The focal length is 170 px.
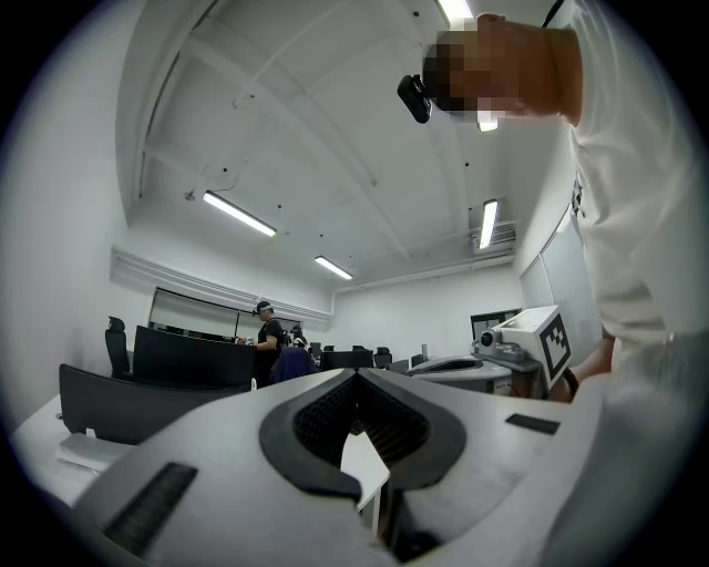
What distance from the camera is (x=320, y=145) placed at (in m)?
1.69

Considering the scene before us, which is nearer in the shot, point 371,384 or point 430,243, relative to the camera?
point 371,384

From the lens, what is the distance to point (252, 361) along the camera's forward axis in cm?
82.4

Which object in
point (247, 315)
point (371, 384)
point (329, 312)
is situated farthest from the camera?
point (329, 312)

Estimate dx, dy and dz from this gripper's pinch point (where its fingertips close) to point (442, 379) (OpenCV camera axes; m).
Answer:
(0.067, 0.030, 0.013)

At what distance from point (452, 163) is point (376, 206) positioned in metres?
1.40

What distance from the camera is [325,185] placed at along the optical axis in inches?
96.30

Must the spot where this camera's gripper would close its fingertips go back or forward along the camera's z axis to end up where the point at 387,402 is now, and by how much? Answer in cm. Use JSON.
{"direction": "back", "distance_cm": 3.9}

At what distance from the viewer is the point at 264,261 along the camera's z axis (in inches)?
146.77

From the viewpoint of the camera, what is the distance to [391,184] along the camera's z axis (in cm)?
245.4

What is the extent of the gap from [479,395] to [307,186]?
9.826 ft

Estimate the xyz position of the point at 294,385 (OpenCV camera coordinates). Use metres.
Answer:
(-0.033, 0.055, 0.077)

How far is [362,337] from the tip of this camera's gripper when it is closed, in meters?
4.57

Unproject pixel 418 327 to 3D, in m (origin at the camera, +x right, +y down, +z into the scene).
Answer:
(1.499, 1.073, 3.813)

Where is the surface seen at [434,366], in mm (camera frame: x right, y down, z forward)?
(91, 96, 171)

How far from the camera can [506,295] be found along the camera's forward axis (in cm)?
298.0

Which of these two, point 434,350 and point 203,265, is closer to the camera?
point 203,265

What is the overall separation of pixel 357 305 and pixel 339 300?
0.68 meters

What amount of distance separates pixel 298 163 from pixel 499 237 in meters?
4.03

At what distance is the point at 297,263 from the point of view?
446.4 centimetres

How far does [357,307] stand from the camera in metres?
4.85

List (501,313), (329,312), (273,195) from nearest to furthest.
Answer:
(273,195)
(501,313)
(329,312)

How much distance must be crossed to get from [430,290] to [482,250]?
5.033 feet

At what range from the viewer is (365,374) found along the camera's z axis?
3.93 inches

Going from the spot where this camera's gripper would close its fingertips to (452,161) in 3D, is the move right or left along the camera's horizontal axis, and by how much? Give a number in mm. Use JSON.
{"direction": "right", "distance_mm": 1410}

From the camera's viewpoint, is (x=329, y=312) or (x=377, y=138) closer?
(x=377, y=138)

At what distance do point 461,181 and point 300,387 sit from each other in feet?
10.52
